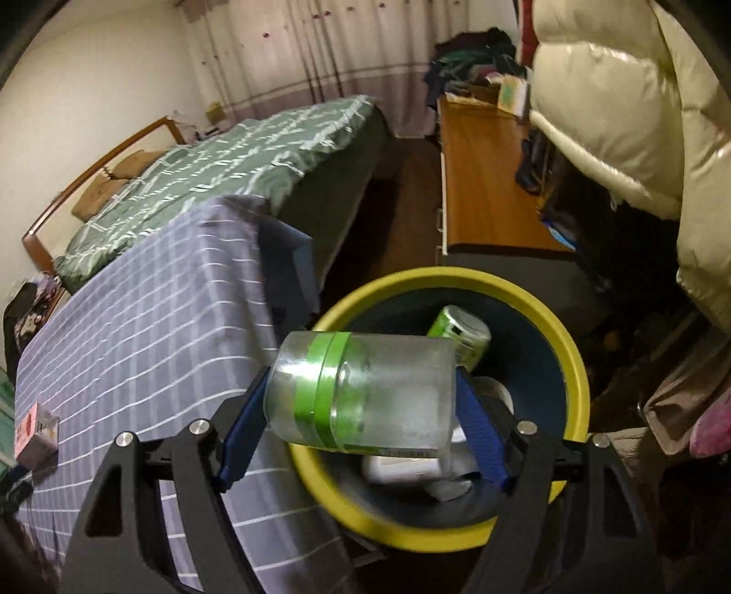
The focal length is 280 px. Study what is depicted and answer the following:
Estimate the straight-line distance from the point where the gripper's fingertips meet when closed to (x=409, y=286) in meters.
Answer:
0.151

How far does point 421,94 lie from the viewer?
6.700 feet

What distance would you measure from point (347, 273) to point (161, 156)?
6.803 feet

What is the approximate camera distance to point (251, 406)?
0.088 m

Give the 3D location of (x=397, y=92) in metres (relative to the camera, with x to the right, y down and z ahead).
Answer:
(0.328, -1.926, 2.086)

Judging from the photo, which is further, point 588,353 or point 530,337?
point 588,353

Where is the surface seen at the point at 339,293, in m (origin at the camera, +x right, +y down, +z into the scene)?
(-0.107, -0.028, 1.288)

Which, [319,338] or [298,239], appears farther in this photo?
[298,239]

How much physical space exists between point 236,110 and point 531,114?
3.298 metres

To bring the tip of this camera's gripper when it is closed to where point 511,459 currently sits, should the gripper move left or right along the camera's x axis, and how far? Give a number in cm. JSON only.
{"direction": "right", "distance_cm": 4.1}

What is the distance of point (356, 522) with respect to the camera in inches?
5.25

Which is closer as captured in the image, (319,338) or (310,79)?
(319,338)

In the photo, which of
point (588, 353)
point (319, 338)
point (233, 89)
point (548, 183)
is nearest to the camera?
point (319, 338)

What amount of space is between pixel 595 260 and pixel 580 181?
0.194m

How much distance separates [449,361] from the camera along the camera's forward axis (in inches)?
3.98

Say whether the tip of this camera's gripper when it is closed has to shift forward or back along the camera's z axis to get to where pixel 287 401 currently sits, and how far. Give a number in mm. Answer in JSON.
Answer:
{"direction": "back", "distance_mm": 33}

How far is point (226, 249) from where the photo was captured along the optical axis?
11.05 inches

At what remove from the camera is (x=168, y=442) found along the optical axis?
2.49 inches

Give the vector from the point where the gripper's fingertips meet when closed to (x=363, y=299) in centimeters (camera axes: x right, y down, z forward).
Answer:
(0.0, -3.6, 12.8)

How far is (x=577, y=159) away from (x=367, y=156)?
140.6cm

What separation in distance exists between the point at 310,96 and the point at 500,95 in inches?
79.45

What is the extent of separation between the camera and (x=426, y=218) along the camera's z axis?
5.122 ft

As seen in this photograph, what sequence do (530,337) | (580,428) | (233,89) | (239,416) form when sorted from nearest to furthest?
1. (239,416)
2. (580,428)
3. (530,337)
4. (233,89)

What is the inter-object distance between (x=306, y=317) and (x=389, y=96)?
2513 millimetres

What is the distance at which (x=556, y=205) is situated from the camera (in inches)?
16.22

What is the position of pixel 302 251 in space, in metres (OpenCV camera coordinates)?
(-0.106, -0.084, 0.481)

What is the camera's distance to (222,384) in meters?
0.164
